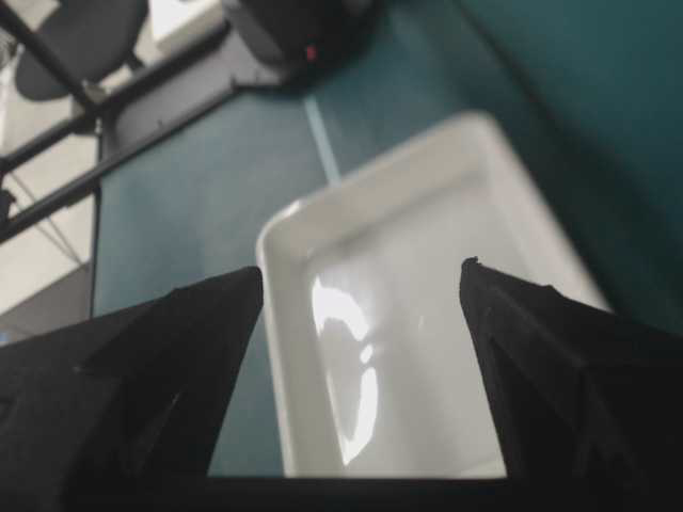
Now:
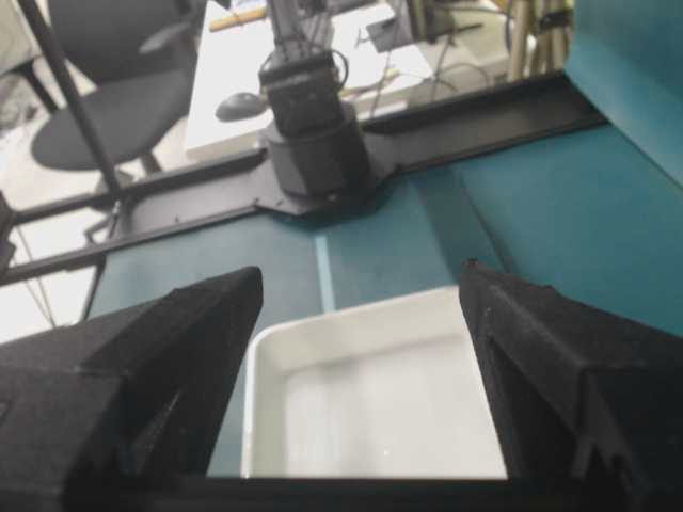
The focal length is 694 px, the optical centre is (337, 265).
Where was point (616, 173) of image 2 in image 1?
out of view
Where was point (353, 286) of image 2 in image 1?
[355, 145]
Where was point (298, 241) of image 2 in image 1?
[286, 112]
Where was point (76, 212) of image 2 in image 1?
[61, 142]
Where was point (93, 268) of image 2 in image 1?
[91, 197]
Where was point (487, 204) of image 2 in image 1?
[483, 10]
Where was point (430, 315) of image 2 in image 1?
[441, 158]
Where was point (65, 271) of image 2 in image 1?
[66, 207]
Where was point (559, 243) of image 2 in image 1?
[574, 34]
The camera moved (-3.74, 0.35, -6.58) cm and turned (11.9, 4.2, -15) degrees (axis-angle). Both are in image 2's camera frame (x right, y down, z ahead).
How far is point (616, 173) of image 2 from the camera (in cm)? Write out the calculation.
In image 1: out of view, so can't triangulate
Depth by eye ~ 79.2 cm
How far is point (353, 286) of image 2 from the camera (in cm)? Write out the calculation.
In image 1: (355, 145)
Lens distortion: small
With the camera's turn undone = (355, 145) rotated by (-11.9, -4.2, 15) degrees = (316, 291)
Disparity in x = 316 - 353 = -37 px
Pixels from centre = 316 - 337 = -21 px
Depth = (focal length * move right - pixels from centre * move ahead) / disparity = (694 * (-3.74) - (-21) * (-6.58)) / (-37) = (-2595.56 - 138.18) / (-37) = -2733.74 / (-37) = 73.9 cm
